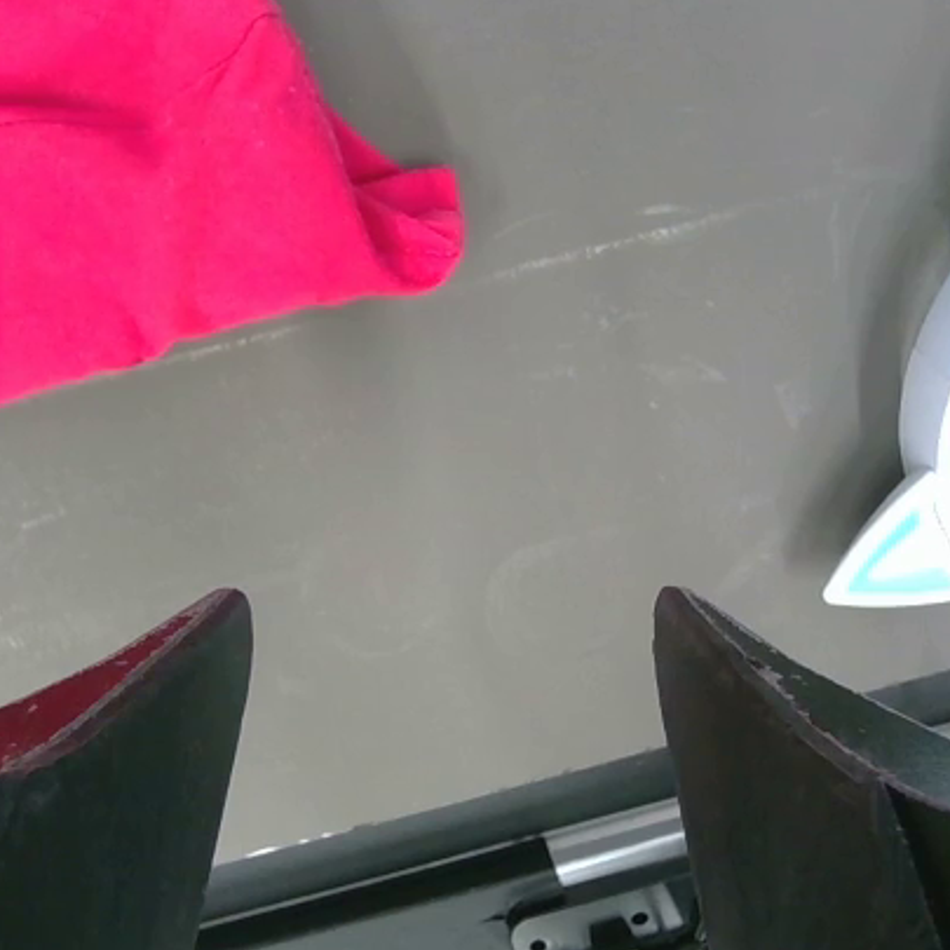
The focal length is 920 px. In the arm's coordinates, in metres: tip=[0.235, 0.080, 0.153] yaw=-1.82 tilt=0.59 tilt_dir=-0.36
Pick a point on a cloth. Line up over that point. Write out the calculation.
Cloth: pixel (38, 151)
Where the gripper would land: (423, 414)
Gap right in the picture ~ -0.099 m
Gap up in the picture ~ 0.075 m
Picture right, in the arm's axes = (cos(yaw), sin(yaw)) = (cos(-1.82), sin(-1.82)) = (-0.247, -0.969)
Picture up, in the arm's axes = (-sin(yaw), cos(yaw)) = (0.969, -0.247)
Move = gap right * picture right + gap up * picture up = -0.099 * (-0.247, -0.969) + 0.075 * (0.969, -0.247) = (0.097, 0.077) m
Goal = tip + move = (0.235, 0.080) + (0.097, 0.077) = (0.332, 0.157) m
Length of the move = sqrt(0.097**2 + 0.077**2) = 0.124 m
Lined up before the move (within 0.02 m)? 0.124 >= 0.02, so no
